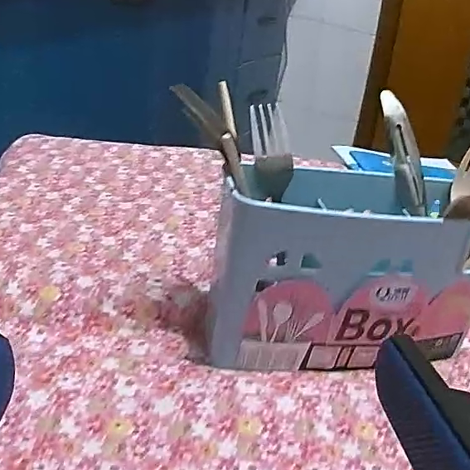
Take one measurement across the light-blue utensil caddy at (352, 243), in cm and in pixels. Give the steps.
True size ≈ 12.8 cm
Edges: (349, 367), (354, 170)
Size in the image = √((354 - 349)² + (367 - 170)²) = 197 px
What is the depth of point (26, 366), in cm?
27.7
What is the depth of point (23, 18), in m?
0.62
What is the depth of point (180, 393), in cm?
27.8
